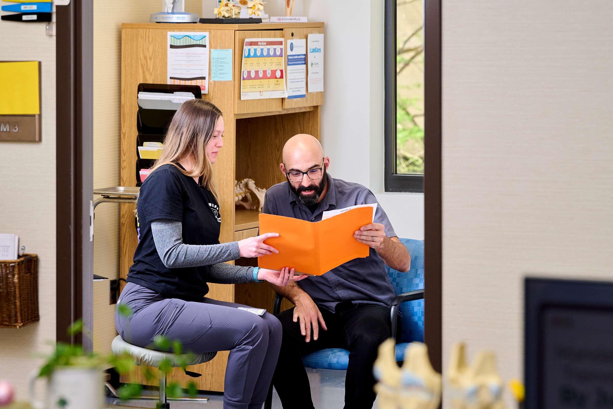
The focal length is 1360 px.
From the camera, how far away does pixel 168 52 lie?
21.5ft

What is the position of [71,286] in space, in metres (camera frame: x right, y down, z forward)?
(-0.71, 0.25, 4.10)

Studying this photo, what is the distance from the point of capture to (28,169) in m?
4.16

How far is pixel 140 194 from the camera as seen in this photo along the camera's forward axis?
15.8 ft

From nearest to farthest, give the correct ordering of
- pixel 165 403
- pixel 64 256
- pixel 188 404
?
pixel 64 256 < pixel 165 403 < pixel 188 404

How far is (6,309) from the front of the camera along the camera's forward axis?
4.08 m

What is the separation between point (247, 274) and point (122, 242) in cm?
186

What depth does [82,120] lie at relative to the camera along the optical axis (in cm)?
407

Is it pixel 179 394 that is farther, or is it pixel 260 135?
pixel 260 135

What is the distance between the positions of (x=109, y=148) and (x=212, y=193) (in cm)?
168

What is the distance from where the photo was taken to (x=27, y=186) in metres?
4.17

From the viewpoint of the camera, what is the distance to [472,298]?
335 centimetres

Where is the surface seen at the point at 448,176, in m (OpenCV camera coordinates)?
(0.35, -0.07, 3.34)

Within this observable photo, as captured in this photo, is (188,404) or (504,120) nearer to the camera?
(504,120)

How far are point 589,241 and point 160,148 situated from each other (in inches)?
143

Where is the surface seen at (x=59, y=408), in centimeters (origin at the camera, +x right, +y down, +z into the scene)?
(-39, 32, 216)

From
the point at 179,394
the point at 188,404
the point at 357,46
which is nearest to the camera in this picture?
the point at 179,394

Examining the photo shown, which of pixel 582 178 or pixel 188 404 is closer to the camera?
pixel 582 178

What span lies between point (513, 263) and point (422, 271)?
238 cm

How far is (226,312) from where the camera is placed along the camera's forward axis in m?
4.67

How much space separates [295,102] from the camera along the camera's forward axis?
737 centimetres

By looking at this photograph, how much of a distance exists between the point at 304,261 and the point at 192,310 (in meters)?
0.42

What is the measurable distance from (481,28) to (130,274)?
2.05 m
